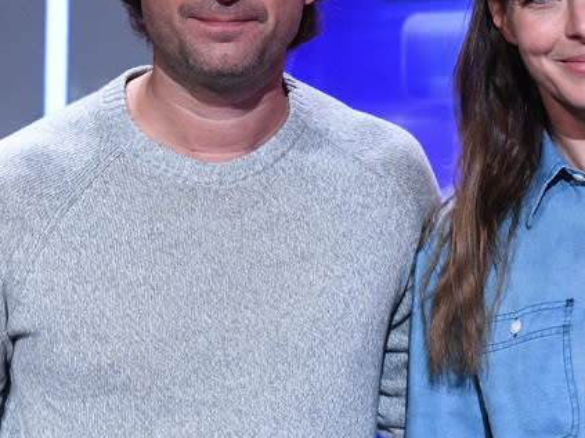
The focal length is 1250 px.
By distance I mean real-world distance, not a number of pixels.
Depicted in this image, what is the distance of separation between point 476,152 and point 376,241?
19 cm

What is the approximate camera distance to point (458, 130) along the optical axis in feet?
5.72

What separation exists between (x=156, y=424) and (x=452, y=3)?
2.02 meters

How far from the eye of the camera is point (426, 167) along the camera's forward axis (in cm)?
189

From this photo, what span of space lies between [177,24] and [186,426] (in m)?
0.53

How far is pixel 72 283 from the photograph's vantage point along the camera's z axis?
166cm

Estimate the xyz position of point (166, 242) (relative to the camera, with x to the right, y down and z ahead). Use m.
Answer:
(-0.16, 0.03, 1.67)

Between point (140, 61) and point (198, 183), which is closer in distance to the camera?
point (198, 183)

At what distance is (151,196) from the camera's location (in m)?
1.70

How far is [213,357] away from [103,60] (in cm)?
173

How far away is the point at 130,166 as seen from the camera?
172 centimetres

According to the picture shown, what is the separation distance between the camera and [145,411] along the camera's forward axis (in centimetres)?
163

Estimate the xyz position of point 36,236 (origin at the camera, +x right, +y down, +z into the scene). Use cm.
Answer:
(-33, 2, 168)

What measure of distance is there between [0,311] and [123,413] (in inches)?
8.6

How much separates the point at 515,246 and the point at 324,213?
0.88 feet

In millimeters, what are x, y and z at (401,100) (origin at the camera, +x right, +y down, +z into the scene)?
(296, -323, 3370)

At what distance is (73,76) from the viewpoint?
3.21m

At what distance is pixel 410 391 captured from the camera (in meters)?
1.70

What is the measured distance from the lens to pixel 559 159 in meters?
1.65

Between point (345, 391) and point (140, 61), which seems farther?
point (140, 61)
